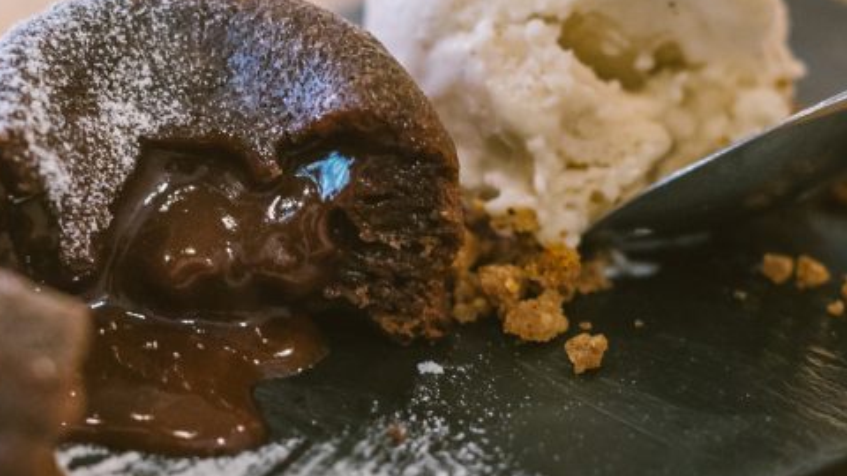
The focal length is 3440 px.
Input: Could you estimate how far the molten chocolate center at 205,300 is from the camera?
Output: 404 millimeters
Input: What's the z-distance of pixel 260,473 from the camera?
Output: 381 millimeters
Input: Distance from camera to the scoop of vanilla ice cream at 581,22: does it exceed 300 millimeters?
Output: Yes
Input: What is the distance between the camera and the chocolate dessert at 115,258?
Output: 403 millimeters
Input: Tell me the distance between pixel 657,34 and pixel 164,76.
Output: 72 millimeters
Input: Compute the norm of the vector from the chocolate dessert at 115,258 to the scoop of vanilla ice cream at 581,22.
Output: 77 millimeters
